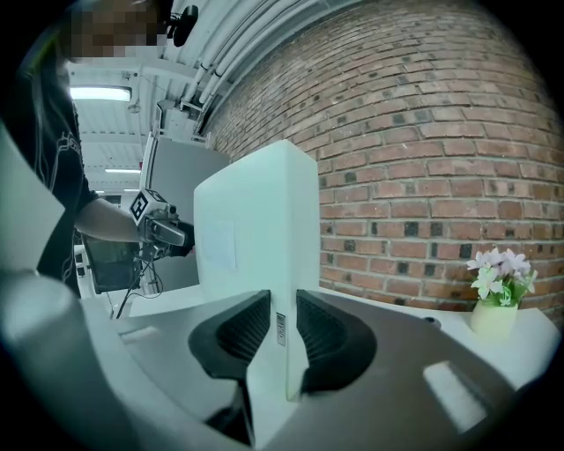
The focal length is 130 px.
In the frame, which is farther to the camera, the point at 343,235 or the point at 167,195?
the point at 167,195

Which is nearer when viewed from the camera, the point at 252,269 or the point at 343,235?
the point at 252,269

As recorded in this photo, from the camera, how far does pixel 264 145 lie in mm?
717

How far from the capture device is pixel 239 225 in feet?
0.418

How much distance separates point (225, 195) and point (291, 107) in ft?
2.422

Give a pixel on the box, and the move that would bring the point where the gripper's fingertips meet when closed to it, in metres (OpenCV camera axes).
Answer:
[256, 229], offset (-0.016, -0.049, 0.011)

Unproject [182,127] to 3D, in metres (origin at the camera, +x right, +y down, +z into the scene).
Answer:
(-1.578, -1.563, 1.564)

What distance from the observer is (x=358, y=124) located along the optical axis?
0.374 m

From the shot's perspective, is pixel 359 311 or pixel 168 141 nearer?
pixel 359 311

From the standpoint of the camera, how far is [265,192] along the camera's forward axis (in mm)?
113

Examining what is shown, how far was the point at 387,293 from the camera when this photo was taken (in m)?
0.336

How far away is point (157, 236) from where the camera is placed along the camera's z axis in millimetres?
209

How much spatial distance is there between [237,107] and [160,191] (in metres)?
1.020

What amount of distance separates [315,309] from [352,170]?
467 mm

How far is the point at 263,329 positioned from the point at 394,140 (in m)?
0.554

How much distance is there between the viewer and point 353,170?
1.337ft

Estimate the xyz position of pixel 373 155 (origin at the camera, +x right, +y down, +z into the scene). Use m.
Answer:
(0.300, -0.226, 0.357)

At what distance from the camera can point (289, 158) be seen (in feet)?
0.353
